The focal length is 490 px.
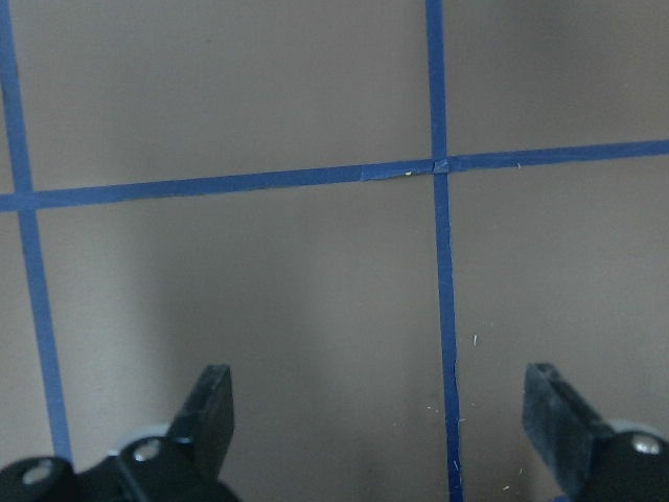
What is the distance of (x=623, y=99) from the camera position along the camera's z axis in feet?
1.03

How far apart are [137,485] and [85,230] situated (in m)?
0.23

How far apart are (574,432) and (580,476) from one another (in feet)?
0.11

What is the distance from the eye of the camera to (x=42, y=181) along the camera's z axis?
27.4cm

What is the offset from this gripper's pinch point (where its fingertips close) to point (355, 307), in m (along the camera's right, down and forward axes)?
(-0.003, -0.003, 0.146)

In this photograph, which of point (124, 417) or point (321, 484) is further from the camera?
point (321, 484)

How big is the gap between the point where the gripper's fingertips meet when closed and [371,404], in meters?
0.16

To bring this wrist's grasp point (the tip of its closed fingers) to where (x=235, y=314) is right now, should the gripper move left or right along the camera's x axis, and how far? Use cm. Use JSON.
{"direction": "left", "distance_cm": 7.6}

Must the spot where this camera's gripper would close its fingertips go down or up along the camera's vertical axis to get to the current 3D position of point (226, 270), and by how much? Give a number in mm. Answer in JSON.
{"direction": "up", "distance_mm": 27}

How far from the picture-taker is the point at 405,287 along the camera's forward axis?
12.12 inches

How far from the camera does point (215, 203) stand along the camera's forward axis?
28.8 cm

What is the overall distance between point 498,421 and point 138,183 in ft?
0.89

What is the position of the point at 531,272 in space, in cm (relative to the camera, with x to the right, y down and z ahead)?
(12.3, 1.4, 31.8)

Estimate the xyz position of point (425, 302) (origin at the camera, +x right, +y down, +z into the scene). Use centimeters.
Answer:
(5.3, 3.3, 31.0)

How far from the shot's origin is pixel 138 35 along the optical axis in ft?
0.89

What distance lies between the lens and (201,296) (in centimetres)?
29.2

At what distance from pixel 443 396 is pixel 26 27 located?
32.6cm

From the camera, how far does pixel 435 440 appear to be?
1.048 ft

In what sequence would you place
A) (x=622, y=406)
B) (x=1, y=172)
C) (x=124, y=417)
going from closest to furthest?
(x=1, y=172) → (x=124, y=417) → (x=622, y=406)

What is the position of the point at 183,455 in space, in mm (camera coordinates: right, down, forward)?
(-34, 44, 103)

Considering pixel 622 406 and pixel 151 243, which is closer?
pixel 151 243

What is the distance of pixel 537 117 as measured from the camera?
30.9cm

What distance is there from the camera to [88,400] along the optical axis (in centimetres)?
28.8

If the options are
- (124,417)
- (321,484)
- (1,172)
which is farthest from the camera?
(321,484)

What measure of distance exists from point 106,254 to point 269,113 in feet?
0.41

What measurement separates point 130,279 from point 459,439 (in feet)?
0.76
